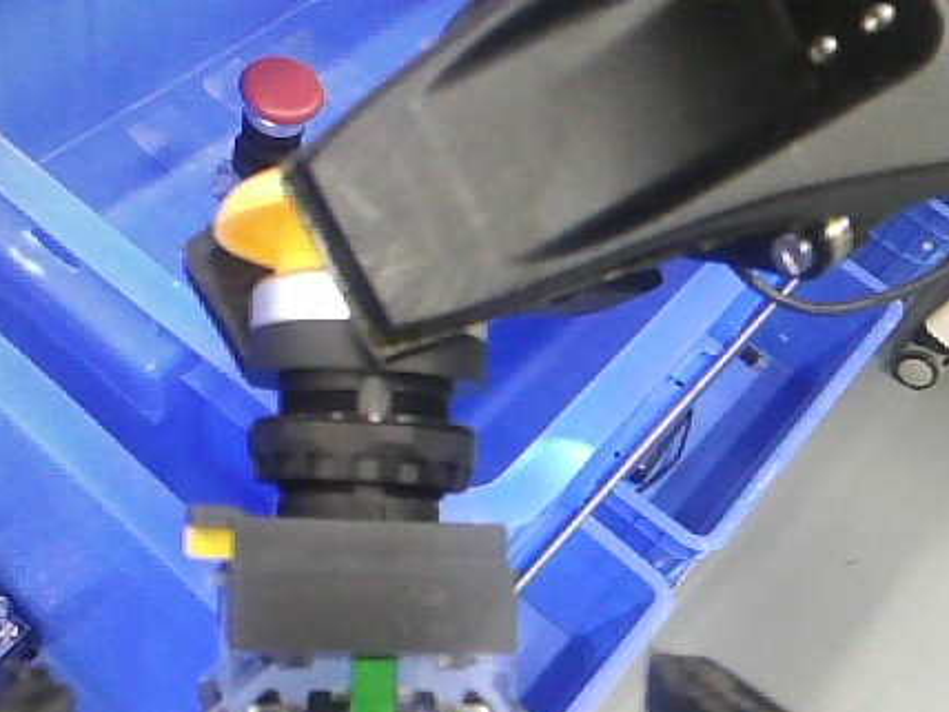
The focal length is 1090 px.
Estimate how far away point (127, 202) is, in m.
0.543
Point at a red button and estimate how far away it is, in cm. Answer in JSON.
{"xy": [284, 89], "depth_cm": 50.1}
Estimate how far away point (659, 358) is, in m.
0.328
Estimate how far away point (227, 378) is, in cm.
30.6
